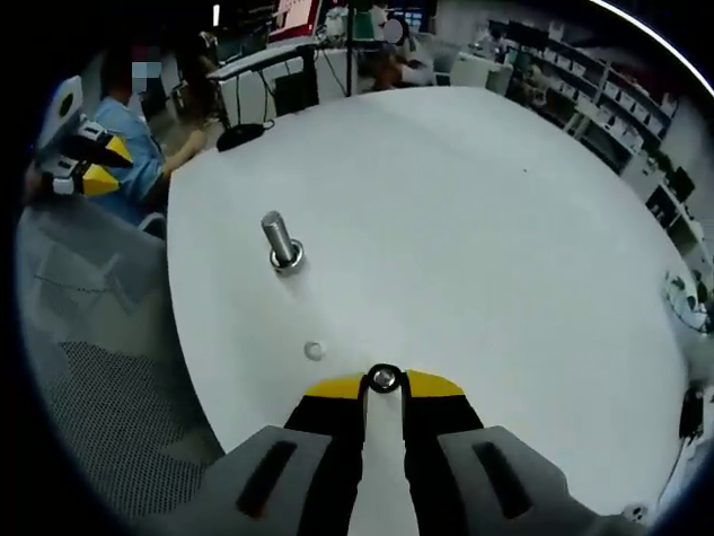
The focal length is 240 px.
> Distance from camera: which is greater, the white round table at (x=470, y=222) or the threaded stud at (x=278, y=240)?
The white round table is further.
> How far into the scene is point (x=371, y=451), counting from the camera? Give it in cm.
Close to 14.7 cm.
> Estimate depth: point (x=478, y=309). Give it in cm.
Roughly 20.8 cm from the viewpoint.
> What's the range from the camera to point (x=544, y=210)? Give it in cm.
Approximately 28.2 cm.
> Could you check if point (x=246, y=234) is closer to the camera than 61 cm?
Yes
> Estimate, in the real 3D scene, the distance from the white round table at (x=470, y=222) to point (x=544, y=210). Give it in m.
Close to 0.157 m.
